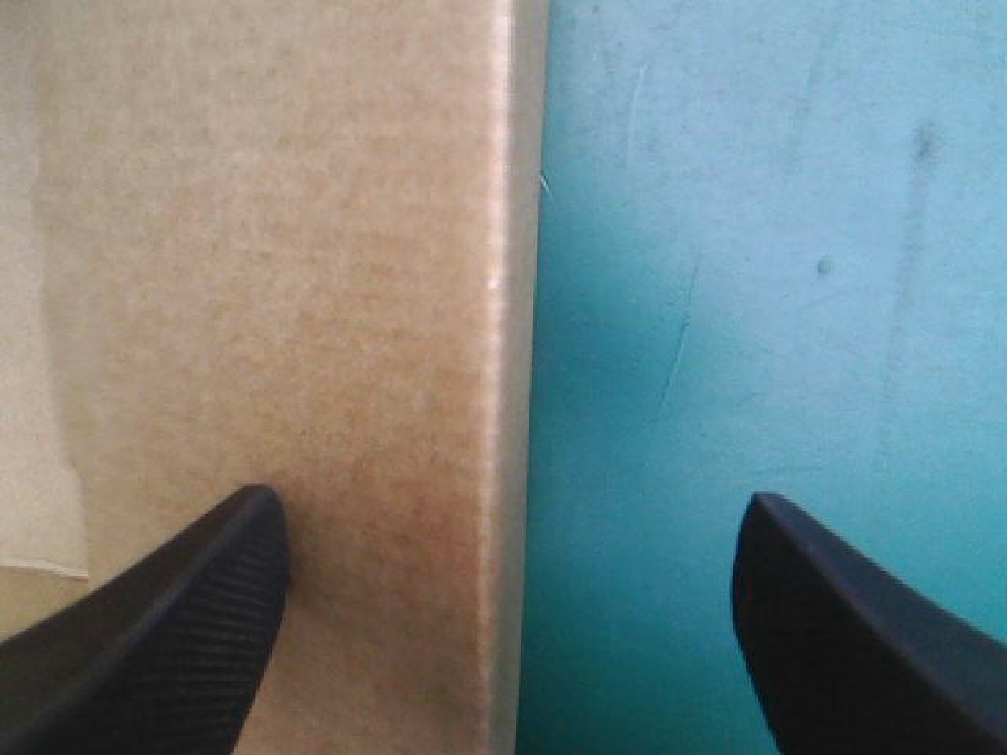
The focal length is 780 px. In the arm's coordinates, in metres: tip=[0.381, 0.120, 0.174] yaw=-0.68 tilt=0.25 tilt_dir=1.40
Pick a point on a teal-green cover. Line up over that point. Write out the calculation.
Teal-green cover: at (756, 236)
Where the gripper would land: (546, 408)
Error right in the picture ≈ 0.053 m
Error up in the picture ≈ 0.048 m
Picture right, in the arm's axes = (cos(yaw), sin(yaw)) = (cos(-0.68), sin(-0.68)) = (0.778, -0.629)
Picture up, in the arm's axes = (-sin(yaw), cos(yaw)) = (0.629, 0.778)
Move = error right * picture right + error up * picture up = 0.053 * (0.778, -0.629) + 0.048 * (0.629, 0.778) = (0.071, 0.004) m
Goal = tip + move = (0.381, 0.120) + (0.071, 0.004) = (0.452, 0.124) m
Distance to move = sqrt(0.071^2 + 0.004^2) = 0.071 m
Lined up before the move (within 0.02 m)? 0.071 >= 0.02, so no
